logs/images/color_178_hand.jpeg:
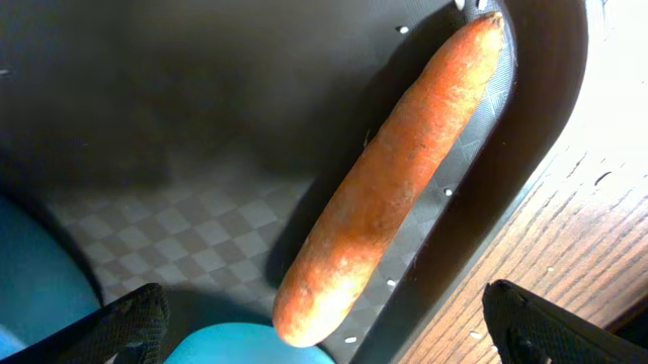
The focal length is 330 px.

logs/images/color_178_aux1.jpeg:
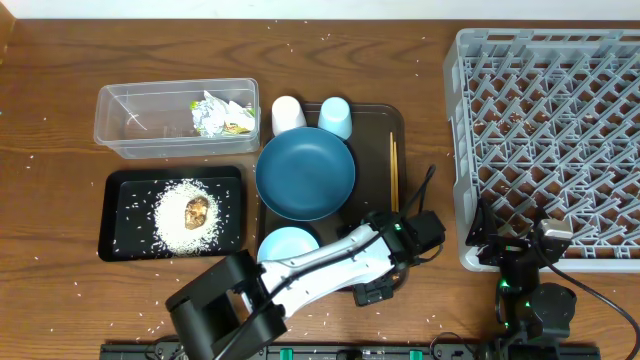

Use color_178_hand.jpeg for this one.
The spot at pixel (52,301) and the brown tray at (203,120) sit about 9.7 cm from each other.
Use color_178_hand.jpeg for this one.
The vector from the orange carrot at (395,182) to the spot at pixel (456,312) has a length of 9.2 cm.
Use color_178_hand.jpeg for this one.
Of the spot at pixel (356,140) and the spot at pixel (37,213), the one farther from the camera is the spot at pixel (37,213).
